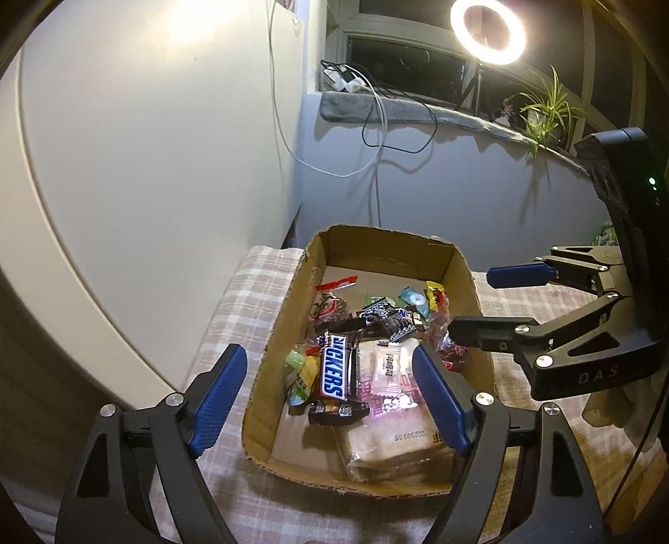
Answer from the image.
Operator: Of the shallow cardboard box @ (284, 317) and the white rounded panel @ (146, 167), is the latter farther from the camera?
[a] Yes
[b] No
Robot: [b] No
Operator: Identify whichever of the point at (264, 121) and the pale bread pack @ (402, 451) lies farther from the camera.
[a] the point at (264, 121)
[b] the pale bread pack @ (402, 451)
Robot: [a] the point at (264, 121)
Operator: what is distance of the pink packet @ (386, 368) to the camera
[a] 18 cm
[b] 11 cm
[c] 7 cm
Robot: [a] 18 cm
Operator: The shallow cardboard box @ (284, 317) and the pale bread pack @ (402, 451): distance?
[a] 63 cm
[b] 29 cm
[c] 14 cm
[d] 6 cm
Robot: [c] 14 cm
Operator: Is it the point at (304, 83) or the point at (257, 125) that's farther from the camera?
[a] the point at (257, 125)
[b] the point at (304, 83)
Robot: [b] the point at (304, 83)
